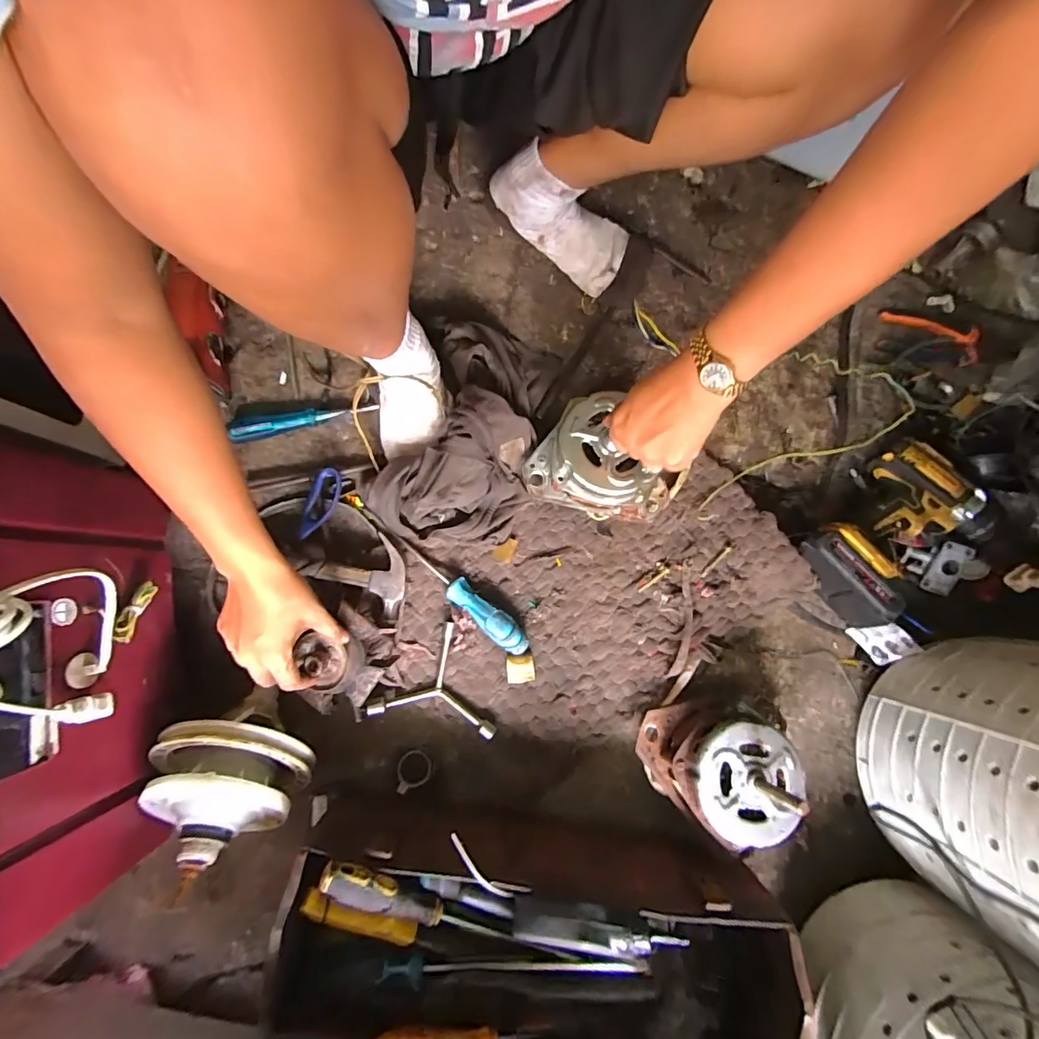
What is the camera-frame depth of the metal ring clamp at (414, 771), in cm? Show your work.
Opposite edges: (414, 748), (414, 790)
Actual size parallel to the image plane ≈ 4.7 cm
Size in the image = 790 - 748 = 42 px
Focal length ≈ 470 px
Depth = focal length × actual size / size in the image = 470 × 4.7 / 42 = 52.6 cm
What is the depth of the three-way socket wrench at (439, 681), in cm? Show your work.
Opposite edges: (363, 713), (478, 713)
Actual size parallel to the image plane ≈ 12.9 cm
Size in the image = 478 - 363 = 115 px
Depth = focal length × actual size / size in the image = 470 × 12.9 / 115 = 52.7 cm
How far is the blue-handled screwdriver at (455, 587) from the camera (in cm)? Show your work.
Opposite edges: (352, 495), (530, 655)
Actual size parallel to the image plane ≈ 27.8 cm
Size in the image = √((530 - 352)² + (655 - 495)²) = 239 px
Depth = focal length × actual size / size in the image = 470 × 27.8 / 239 = 54.7 cm
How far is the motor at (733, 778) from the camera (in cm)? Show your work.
Opposite edges: (649, 710), (794, 833)
Actual size parallel to the image plane ≈ 19.1 cm
Size in the image = √((794 - 649)² + (833 - 710)²) = 190 px
Depth = focal length × actual size / size in the image = 470 × 19.1 / 190 = 47.2 cm
